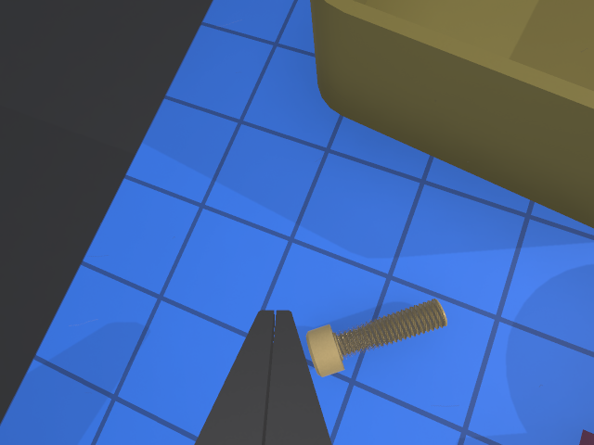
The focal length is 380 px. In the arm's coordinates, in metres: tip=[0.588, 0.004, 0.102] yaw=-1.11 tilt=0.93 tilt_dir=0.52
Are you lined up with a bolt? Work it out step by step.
Bolt: at (380, 331)
Going straight down, the gripper lands at: (291, 312)
Offset right in the picture ≈ 0.038 m
Offset up in the picture ≈ -0.007 m
Picture right, in the arm's axes = (cos(yaw), sin(yaw)) = (cos(-1.11), sin(-1.11)) = (0.445, -0.896)
Picture up, in the arm's axes = (-sin(yaw), cos(yaw)) = (0.896, 0.445)
Move = offset right * picture right + offset up * picture up = 0.038 * (0.445, -0.896) + (-0.007) * (0.896, 0.445) = (0.011, -0.037) m
New position = tip + move = (0.588, 0.004) + (0.011, -0.037) = (0.599, -0.033) m
Distance to move = sqrt(0.011^2 + (-0.037)^2) = 0.039 m
Lined up (within 0.02 m)? 0.039 >= 0.02, so no
